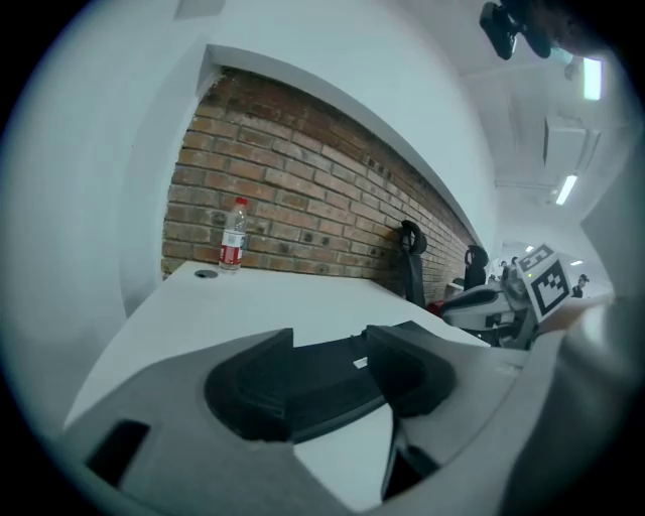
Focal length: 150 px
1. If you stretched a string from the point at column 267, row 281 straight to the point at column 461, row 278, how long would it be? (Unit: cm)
237.6 cm.
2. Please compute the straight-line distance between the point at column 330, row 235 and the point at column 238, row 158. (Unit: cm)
43.5 cm.
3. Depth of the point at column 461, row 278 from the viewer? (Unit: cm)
167.8 cm.
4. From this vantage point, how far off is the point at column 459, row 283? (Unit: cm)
159.7 cm.
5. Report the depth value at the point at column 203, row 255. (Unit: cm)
41.7 cm.
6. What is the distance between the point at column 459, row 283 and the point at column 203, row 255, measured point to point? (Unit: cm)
245.0 cm.
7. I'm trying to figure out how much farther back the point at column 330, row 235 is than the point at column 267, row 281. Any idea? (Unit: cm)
18.2 cm.
